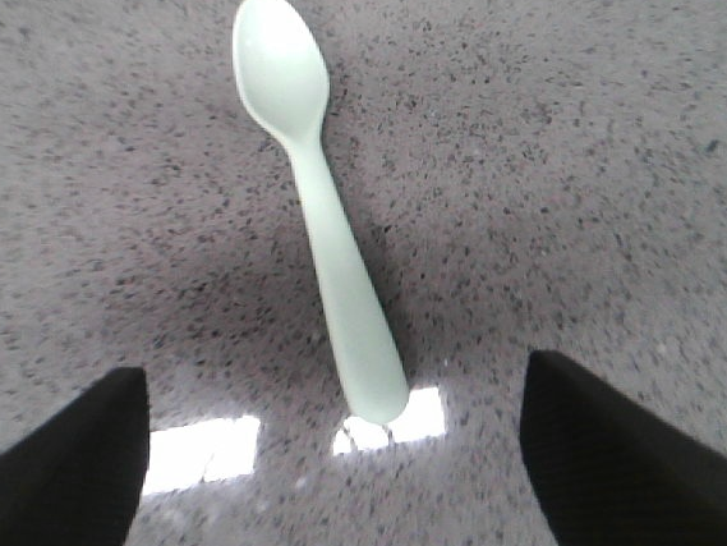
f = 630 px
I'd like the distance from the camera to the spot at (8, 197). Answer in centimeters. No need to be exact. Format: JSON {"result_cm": 22}
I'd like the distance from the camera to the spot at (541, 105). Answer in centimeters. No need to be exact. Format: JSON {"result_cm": 24}
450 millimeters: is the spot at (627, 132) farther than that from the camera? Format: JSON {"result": false}
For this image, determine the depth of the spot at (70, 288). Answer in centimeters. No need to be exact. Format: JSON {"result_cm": 22}
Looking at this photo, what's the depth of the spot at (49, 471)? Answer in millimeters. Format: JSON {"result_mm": 79}
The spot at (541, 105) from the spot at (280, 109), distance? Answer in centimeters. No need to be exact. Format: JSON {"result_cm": 10}
